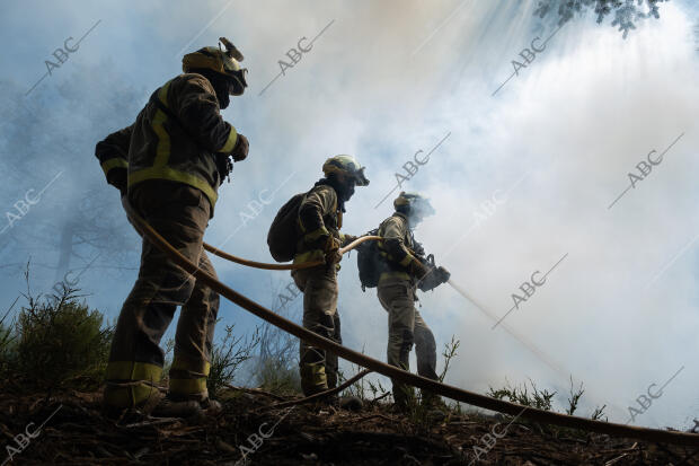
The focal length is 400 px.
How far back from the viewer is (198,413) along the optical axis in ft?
8.44

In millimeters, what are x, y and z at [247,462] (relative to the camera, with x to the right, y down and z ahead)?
(-470, 1054, 1849)

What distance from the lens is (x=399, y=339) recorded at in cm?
562

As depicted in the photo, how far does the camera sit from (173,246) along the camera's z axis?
271cm

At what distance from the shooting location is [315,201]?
4.82 m

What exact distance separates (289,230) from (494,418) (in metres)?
3.11

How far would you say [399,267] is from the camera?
6.27 metres

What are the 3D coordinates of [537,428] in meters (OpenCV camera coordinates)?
(1.53, 1.59, 3.26)

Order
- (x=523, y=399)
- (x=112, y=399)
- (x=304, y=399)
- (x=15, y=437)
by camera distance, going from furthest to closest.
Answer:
(x=523, y=399) → (x=304, y=399) → (x=112, y=399) → (x=15, y=437)

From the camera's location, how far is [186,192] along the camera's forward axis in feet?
9.35

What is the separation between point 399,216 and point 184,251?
466 cm

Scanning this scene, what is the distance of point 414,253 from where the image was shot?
22.3 feet

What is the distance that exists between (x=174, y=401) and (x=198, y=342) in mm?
442

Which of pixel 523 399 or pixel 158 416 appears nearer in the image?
pixel 158 416

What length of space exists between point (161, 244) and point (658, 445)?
3205 mm

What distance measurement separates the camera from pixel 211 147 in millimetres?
3109

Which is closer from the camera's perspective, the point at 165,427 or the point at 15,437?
the point at 15,437

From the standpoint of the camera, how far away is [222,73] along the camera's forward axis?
3547 millimetres

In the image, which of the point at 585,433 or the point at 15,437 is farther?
the point at 585,433

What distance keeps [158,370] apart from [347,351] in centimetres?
121

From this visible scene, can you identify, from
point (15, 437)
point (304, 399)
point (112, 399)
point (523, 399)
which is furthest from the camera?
point (523, 399)

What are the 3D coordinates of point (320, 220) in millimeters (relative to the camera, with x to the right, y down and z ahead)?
(-338, -146, 4719)

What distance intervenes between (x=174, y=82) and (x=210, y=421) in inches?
97.1
